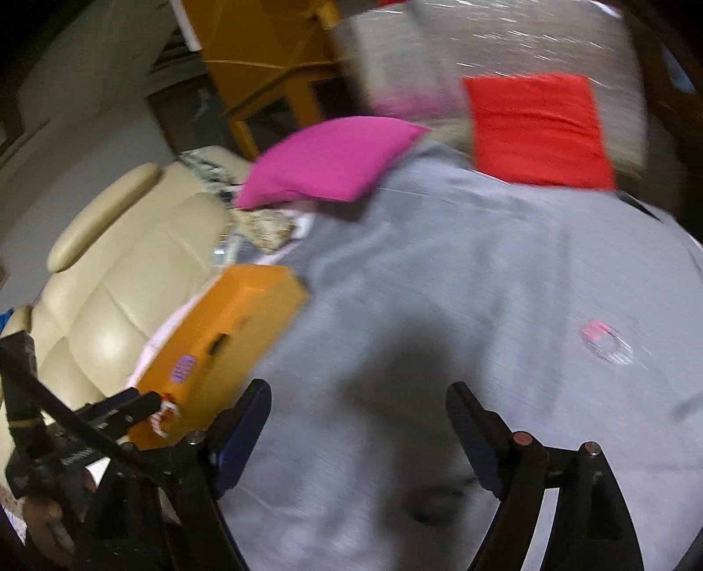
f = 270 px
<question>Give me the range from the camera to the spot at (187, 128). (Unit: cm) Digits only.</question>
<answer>290.2</answer>
